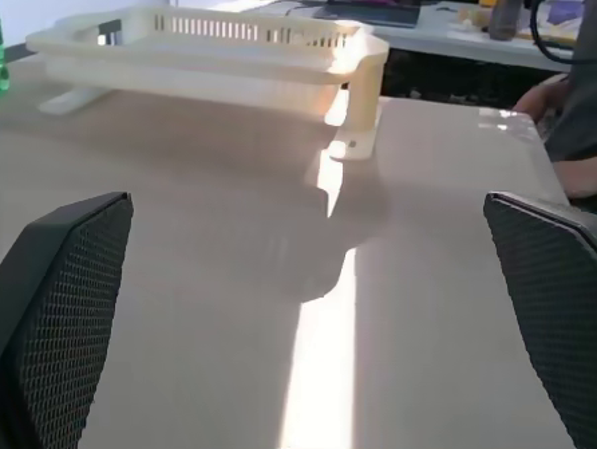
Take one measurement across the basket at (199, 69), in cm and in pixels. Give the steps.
Real size ≈ 36.8 cm
Endpoints: (27, 45), (378, 95)
Size in the image = √((378 - 27)² + (95 - 45)²) = 355 px
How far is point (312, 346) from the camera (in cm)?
29.6
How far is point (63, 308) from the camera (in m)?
0.070
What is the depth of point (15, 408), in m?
0.059
